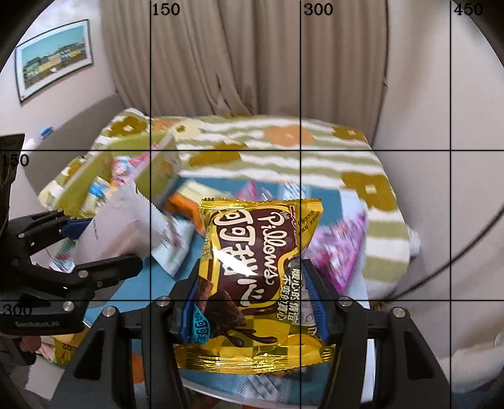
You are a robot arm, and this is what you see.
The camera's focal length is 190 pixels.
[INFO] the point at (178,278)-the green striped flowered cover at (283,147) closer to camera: the point at (178,278)
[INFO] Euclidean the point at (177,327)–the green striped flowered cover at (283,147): 95 centimeters
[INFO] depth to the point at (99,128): 104 centimeters
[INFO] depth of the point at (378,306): 56 centimeters
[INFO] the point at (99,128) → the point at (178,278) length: 151 centimeters
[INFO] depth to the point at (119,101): 118 centimeters
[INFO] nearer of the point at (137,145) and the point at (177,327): the point at (177,327)
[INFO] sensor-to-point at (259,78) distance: 109 centimeters
